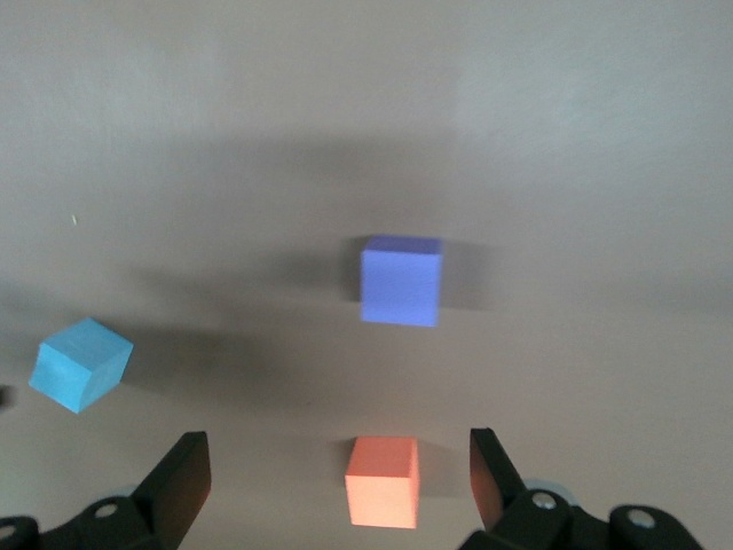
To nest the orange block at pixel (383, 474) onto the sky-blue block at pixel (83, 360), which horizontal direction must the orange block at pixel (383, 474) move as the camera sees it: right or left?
left

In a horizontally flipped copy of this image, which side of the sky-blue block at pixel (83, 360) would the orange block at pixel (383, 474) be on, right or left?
left

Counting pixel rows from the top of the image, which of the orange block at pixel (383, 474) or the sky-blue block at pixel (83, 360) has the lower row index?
the sky-blue block

